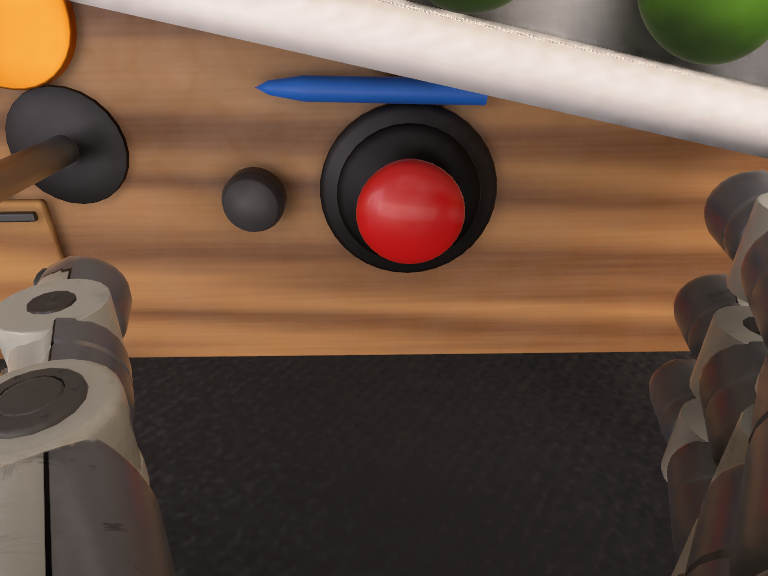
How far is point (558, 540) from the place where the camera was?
800 mm

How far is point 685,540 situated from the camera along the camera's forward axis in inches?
4.81

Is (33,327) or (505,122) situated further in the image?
(505,122)

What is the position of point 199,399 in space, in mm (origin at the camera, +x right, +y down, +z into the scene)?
(-376, 227, 1093)

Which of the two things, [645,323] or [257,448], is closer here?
[645,323]

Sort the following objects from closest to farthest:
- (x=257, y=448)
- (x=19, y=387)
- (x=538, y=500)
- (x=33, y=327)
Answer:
(x=19, y=387) → (x=33, y=327) → (x=538, y=500) → (x=257, y=448)

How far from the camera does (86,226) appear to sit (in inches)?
17.48

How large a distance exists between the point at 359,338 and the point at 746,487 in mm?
442

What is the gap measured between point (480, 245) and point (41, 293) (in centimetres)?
36.0

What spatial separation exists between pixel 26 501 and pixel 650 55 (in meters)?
0.418

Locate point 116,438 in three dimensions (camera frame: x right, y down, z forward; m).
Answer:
(-0.049, 0.027, 0.098)

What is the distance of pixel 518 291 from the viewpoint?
472 mm

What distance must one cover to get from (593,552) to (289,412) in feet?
1.899

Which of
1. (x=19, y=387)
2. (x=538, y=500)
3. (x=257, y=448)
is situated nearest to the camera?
(x=19, y=387)

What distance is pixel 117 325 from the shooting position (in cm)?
13.7

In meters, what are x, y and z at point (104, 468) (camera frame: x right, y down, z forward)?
(-0.045, 0.029, 0.086)

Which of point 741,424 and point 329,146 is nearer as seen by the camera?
point 741,424

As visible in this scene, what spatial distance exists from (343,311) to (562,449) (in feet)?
2.134

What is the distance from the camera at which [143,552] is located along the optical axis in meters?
0.077

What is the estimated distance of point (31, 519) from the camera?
7.4 centimetres

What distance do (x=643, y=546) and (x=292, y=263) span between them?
0.694 m

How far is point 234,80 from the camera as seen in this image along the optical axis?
38.9cm

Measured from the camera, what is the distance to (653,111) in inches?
5.03
